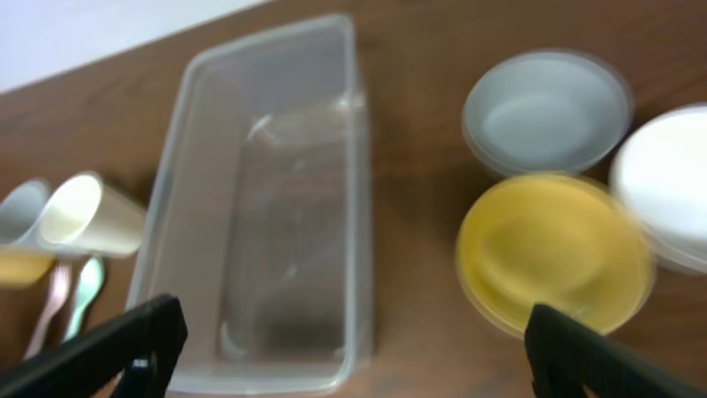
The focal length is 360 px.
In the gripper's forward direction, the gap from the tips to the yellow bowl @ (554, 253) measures 17.3 centimetres.
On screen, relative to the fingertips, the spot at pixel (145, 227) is higher.
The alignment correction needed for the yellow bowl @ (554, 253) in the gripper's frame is 16.4 centimetres right and 9.0 centimetres down.
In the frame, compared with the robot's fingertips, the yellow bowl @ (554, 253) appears higher.
